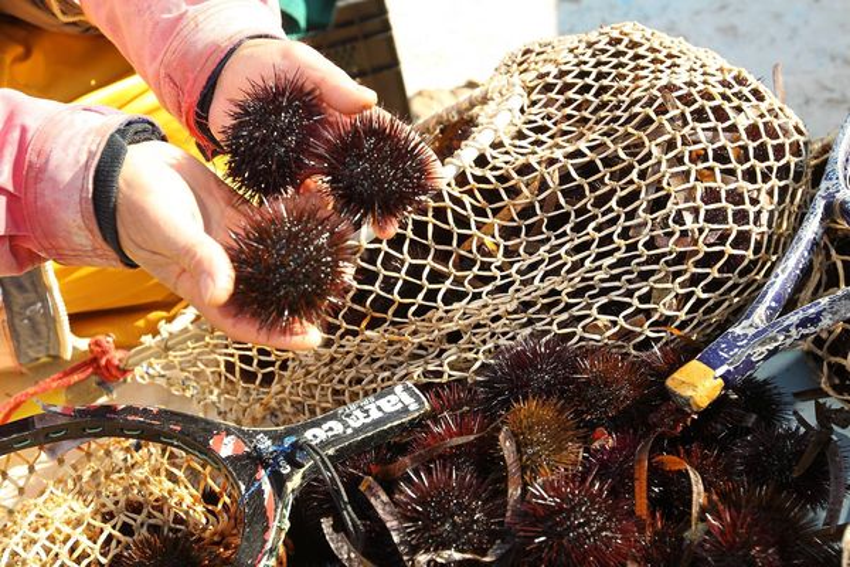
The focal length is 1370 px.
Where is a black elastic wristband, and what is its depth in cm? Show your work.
Position in the image: (111, 179)
Endpoints: (106, 243), (131, 121)
Span in the image = sqrt((131 - 106)**2 + (243 - 121)**2) = 125 px
True span ~ 7.6 cm
Depth = focal length * true span / span in the image = 1370 * 7.6 / 125 = 83.3 cm
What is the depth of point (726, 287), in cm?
86.0
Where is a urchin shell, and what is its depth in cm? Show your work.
Position in the image: (291, 262)
Endpoints: (259, 326), (322, 200)
Span in the image = sqrt((322 - 259)**2 + (326 - 200)**2) = 141 px
True span ~ 7.8 cm
Depth = focal length * true span / span in the image = 1370 * 7.8 / 141 = 75.8 cm
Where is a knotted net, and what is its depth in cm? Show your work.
Position in the image: (551, 228)
Endpoints: (200, 399), (784, 109)
Span in the image = sqrt((784 - 200)**2 + (399 - 109)**2) = 652 px
True span ~ 42.4 cm
Depth = focal length * true span / span in the image = 1370 * 42.4 / 652 = 89.1 cm
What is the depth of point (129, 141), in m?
0.858
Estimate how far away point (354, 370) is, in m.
0.881
